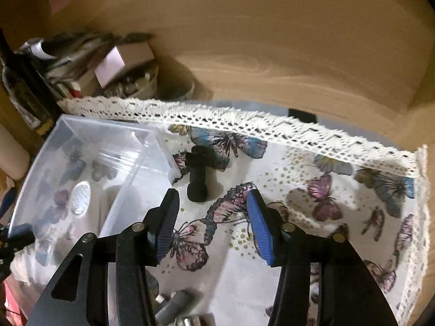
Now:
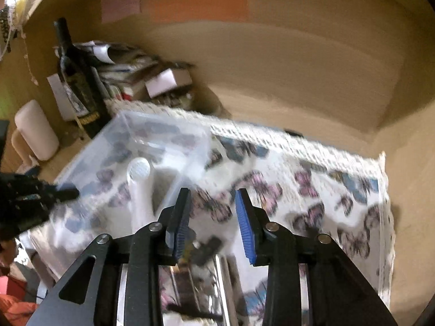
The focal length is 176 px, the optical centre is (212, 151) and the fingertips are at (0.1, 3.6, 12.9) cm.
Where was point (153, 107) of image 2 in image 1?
[104, 100]
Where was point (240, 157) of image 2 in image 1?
[222, 159]
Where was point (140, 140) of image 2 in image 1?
[93, 147]
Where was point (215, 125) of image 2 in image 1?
[183, 113]
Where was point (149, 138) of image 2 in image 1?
[101, 145]
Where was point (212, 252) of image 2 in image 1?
[181, 310]
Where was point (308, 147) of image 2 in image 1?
[326, 135]
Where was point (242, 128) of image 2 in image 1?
[224, 114]
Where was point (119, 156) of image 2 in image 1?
[74, 170]
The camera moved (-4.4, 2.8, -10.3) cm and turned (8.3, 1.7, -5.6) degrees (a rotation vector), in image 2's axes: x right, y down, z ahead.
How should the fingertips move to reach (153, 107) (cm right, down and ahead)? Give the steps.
In image 1: (104, 100)
Lens distortion: too large to triangulate
Depth ≈ 32.0 cm
Right of the camera ≈ -11.3 cm
Down from the camera ≈ -8.5 cm
Offset = (right, down, depth) - fingertips = (-11.3, -8.5, 32.0) - (0.1, 3.6, 12.9) = (-11.4, -12.1, 19.1) cm
Between the fingers? no
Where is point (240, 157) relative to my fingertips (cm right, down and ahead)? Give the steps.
In image 1: (222, 159)
Lens distortion: small
Corrected for the turn = (222, 159) rotated by (-8.3, -1.7, 5.6) degrees = (215, 186)
Parallax in y = 186 - 157 = 29 px
Pixels from centre = 186 - 151 = 35 px
Depth = (focal length * move down - pixels from centre * move ahead) / parallax = (176 * 2.8 - 35 * (-10.3)) / 29 = (492.8 - (-360.5)) / 29 = 853.3 / 29 = 29.4 cm
Right of the camera = (x - centre x) * depth / focal length = (240 - 212) * 29.4 / 176 = 4.7 cm
Down from the camera = (y - centre y) * depth / focal length = (157 - 151) * 29.4 / 176 = 1.0 cm
Offset = (right, down, depth) - fingertips = (4.7, 1.0, 29.4) - (0.1, 3.6, 12.9) = (4.6, -2.6, 16.5) cm
Between the fingers? no
